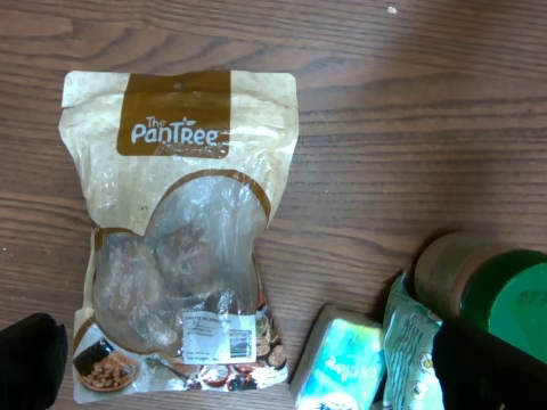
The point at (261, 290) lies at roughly 0.259 metres from the camera.
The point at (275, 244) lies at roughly 0.271 metres from the camera.
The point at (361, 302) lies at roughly 0.284 metres from the camera.
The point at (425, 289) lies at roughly 0.260 metres from the camera.
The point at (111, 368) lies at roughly 0.237 metres from the camera.
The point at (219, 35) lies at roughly 0.249 metres from the camera.
